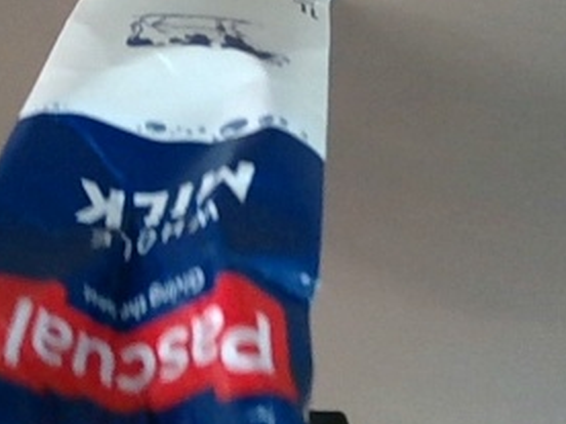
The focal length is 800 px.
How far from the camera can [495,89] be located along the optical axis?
0.264 meters

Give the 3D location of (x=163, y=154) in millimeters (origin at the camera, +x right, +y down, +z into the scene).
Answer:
(-23, -11, 151)

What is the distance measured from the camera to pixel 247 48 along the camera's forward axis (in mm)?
182

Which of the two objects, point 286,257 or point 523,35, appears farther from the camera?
point 523,35

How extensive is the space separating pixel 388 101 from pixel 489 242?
0.071 meters

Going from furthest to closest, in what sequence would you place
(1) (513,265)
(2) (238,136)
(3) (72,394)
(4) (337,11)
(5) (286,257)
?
(1) (513,265)
(4) (337,11)
(2) (238,136)
(5) (286,257)
(3) (72,394)

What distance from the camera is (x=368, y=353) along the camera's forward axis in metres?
0.336

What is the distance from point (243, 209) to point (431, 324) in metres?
0.206

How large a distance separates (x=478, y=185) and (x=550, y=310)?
0.067m

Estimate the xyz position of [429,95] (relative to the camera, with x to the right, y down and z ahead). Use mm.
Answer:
(48, -39, 266)

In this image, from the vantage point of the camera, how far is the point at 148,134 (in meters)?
0.156

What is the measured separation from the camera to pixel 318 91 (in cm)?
17.8

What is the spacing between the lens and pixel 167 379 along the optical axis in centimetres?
11.3

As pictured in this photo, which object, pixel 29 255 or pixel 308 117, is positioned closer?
pixel 29 255

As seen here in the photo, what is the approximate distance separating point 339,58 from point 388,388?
0.156m

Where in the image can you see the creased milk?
(142, 259)

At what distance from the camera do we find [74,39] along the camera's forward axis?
18.1cm

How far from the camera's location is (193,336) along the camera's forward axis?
115 millimetres
